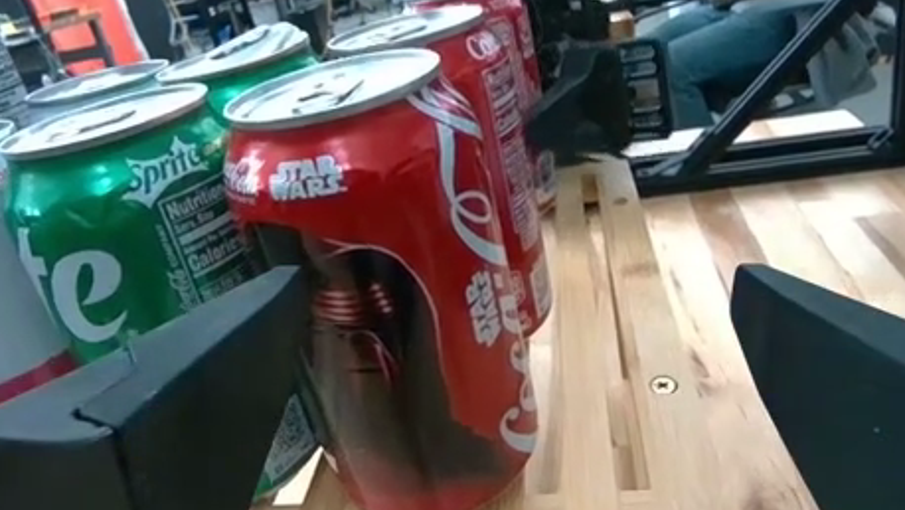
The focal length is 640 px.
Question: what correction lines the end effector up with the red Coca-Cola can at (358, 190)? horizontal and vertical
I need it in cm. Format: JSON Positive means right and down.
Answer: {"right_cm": -3.3, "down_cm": -0.9}

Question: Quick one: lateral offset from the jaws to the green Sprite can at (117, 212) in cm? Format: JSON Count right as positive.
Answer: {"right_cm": -9.3}

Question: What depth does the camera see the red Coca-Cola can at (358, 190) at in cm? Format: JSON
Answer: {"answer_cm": 13.3}

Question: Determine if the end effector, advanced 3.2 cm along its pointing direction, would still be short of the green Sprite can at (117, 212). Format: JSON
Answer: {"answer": true}

